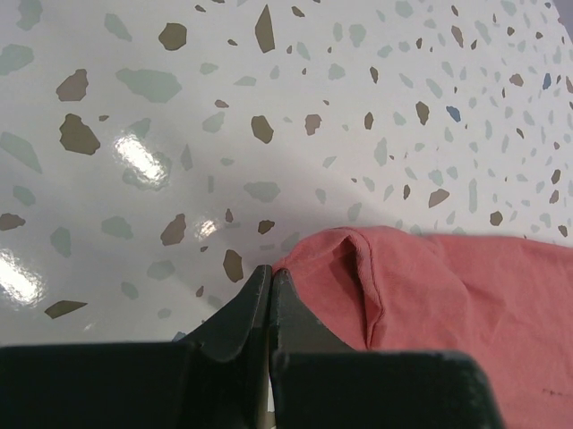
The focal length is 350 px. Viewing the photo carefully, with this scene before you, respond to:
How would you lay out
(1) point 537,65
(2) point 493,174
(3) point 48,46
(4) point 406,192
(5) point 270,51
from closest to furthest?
1. (3) point 48,46
2. (5) point 270,51
3. (4) point 406,192
4. (2) point 493,174
5. (1) point 537,65

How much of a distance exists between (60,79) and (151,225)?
0.090m

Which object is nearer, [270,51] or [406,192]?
[270,51]

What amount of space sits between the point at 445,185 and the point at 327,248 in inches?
5.55

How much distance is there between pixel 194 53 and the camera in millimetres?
213

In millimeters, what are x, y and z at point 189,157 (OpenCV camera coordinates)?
(-62, -36, 211)

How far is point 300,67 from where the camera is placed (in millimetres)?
244

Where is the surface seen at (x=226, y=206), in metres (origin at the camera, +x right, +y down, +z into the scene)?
(-0.041, -0.007, 0.220)

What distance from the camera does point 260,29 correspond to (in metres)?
0.232

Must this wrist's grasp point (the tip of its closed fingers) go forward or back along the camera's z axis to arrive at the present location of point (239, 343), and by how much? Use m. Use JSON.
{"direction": "back", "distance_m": 0.076}

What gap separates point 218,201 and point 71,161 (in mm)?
82

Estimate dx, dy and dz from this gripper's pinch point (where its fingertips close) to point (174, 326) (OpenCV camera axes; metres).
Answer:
(-0.062, 0.040, 0.057)

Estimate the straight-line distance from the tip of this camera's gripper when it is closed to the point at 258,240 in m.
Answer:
0.082

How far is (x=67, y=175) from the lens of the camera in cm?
18.3

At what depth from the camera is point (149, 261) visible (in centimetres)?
20.0

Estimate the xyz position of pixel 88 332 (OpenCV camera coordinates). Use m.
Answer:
(-0.110, 0.062, 0.186)

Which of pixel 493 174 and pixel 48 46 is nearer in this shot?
pixel 48 46

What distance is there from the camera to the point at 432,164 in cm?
29.7

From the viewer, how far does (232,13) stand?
223 mm

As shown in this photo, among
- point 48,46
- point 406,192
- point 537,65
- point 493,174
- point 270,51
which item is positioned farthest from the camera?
point 537,65

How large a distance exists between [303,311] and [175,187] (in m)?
0.141

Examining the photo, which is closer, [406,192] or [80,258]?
[80,258]

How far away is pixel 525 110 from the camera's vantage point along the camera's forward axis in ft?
1.169

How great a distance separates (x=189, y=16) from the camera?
21.2cm

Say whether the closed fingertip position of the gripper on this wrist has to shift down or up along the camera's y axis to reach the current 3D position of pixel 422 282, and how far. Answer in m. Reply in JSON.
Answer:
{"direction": "down", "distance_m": 0.025}

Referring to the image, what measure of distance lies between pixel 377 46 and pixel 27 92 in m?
0.236
